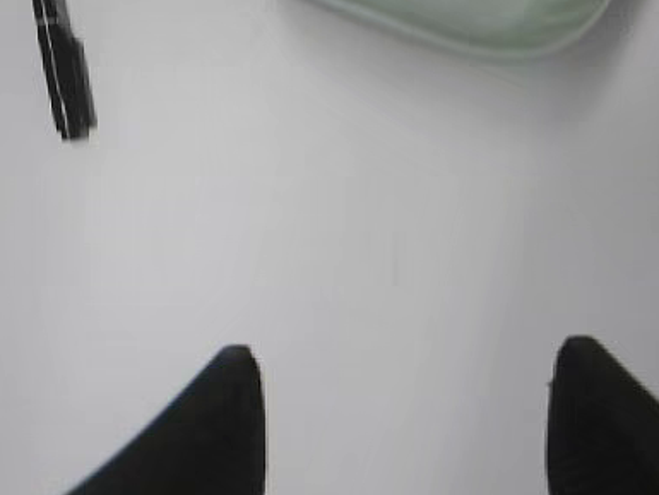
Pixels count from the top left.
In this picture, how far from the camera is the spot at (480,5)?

345mm

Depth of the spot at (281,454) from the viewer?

374mm

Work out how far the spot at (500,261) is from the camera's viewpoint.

358mm

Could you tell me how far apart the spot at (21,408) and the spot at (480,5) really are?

260mm

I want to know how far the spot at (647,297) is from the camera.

355mm

